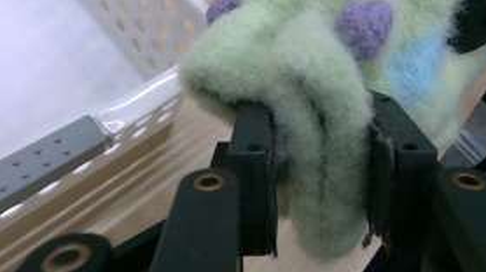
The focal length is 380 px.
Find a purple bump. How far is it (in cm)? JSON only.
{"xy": [366, 16], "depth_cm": 8.7}
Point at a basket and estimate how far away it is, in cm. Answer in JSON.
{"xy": [60, 11], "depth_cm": 22.8}
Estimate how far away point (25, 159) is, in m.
0.108
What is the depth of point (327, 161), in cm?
8.8
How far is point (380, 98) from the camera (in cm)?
9.4
